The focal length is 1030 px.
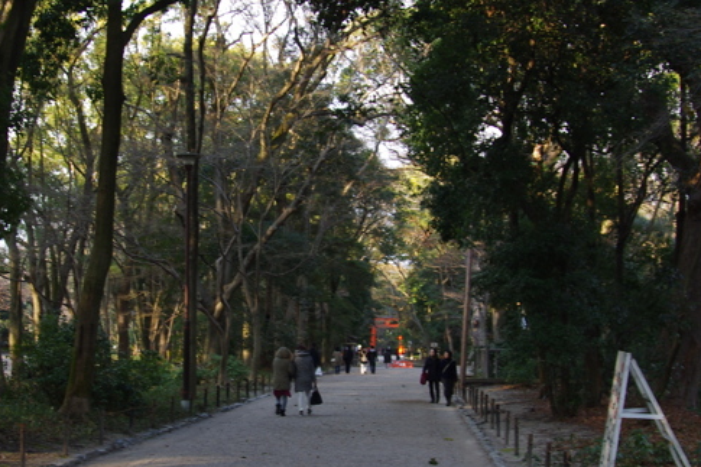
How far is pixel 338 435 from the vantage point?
2084 centimetres

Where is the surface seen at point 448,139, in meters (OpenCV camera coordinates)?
(2.21, -2.14, 23.81)

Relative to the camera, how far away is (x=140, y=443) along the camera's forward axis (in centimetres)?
1864

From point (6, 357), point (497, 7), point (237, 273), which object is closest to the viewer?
point (497, 7)

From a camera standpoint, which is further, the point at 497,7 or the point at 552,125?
the point at 552,125

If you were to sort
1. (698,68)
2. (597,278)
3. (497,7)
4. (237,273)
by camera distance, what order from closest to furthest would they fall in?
(698,68)
(497,7)
(597,278)
(237,273)

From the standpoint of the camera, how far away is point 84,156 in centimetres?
3360

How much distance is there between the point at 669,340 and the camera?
23403 millimetres

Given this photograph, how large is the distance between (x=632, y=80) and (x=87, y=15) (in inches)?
405

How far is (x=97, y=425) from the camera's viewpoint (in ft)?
61.6

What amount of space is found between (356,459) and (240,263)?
21.2m

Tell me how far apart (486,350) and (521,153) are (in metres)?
23.9

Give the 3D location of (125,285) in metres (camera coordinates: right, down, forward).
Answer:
(-10.01, 2.31, 45.12)

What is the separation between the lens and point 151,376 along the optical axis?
25617mm

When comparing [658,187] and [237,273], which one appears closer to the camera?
[658,187]

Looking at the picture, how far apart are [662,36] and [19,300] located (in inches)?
872

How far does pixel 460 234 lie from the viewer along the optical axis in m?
25.0

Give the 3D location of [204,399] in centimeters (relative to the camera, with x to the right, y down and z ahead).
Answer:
(-401, 455, 2803)

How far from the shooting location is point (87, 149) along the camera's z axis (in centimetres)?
3186

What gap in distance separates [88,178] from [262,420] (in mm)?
11168

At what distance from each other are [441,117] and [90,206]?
1359cm

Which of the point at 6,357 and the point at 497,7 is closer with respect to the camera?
the point at 497,7

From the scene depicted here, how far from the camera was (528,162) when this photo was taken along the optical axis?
2298 centimetres
